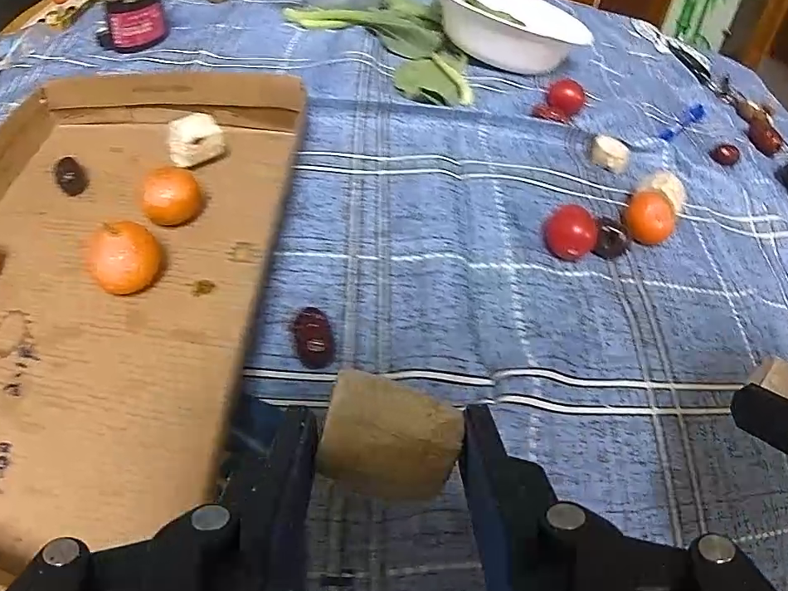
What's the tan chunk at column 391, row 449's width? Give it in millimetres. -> The tan chunk at column 391, row 449: about 30 mm.
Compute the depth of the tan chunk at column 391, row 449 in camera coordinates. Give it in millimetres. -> It's roughly 106 mm from the lens.
